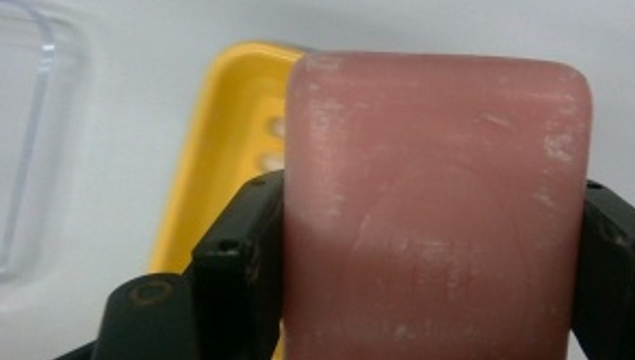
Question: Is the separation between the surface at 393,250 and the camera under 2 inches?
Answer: no

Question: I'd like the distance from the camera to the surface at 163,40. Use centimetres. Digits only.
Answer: 24.2

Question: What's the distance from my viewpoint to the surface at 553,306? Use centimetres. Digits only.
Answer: 6.6

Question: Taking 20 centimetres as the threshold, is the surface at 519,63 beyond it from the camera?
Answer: no

